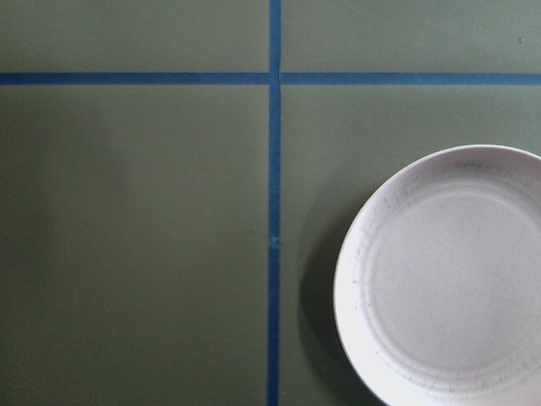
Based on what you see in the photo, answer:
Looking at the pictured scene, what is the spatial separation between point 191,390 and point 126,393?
0.056 m

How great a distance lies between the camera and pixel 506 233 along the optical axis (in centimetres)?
33.2

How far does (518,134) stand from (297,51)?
201 millimetres

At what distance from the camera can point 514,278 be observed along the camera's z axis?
0.335 meters

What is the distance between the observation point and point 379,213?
1.047ft

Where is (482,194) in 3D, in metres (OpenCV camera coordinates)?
(0.177, -0.009, 0.329)

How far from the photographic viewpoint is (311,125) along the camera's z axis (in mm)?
328

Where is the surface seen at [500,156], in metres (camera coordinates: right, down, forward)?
(0.184, -0.039, 0.314)

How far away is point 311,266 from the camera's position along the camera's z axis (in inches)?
13.24

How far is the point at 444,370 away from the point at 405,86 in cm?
24.2

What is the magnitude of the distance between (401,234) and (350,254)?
0.050 m

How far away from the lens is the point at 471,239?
0.333 metres

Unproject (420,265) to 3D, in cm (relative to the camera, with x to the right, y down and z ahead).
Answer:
(12.7, 5.1, 33.4)

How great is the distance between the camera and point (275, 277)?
0.335 m

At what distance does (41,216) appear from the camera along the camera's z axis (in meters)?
0.326

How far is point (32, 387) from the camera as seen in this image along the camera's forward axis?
33.4cm

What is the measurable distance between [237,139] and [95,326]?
198 mm

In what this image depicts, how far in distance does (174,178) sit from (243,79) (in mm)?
99
